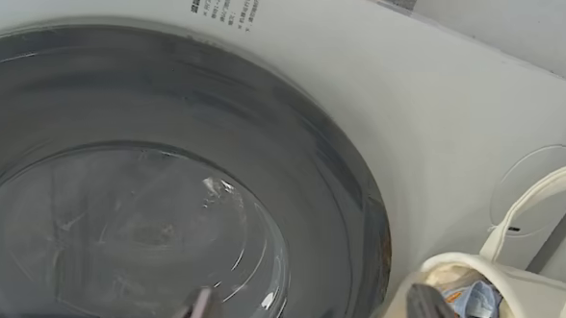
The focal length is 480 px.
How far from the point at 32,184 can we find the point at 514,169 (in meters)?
0.425

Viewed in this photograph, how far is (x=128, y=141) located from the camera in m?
0.379

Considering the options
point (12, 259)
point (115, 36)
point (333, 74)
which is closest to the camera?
point (115, 36)

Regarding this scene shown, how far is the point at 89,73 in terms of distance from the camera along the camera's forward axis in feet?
1.083

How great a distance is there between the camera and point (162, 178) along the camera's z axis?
0.431 metres

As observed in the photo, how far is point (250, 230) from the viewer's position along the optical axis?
468 mm

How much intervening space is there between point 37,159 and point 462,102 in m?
0.342

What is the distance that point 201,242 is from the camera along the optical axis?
471mm

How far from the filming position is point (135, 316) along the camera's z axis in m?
0.501

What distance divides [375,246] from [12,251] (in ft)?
1.079

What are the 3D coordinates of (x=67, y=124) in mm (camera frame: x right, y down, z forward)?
(-156, -24, 359)

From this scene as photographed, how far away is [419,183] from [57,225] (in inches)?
13.08

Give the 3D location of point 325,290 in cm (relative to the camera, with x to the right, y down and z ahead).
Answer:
(4.1, 12.7, 44.3)

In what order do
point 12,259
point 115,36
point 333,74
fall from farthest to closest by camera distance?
point 12,259 → point 333,74 → point 115,36

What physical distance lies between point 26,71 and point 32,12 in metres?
0.051

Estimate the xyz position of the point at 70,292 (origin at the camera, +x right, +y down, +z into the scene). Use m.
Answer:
(-0.214, 0.135, 0.475)

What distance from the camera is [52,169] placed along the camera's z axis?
0.410 metres

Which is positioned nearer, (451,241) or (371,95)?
(371,95)

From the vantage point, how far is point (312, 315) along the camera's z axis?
0.461m

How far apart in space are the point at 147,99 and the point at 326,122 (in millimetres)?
127

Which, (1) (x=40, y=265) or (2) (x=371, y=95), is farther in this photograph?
(1) (x=40, y=265)

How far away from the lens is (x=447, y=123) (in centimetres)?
40.2
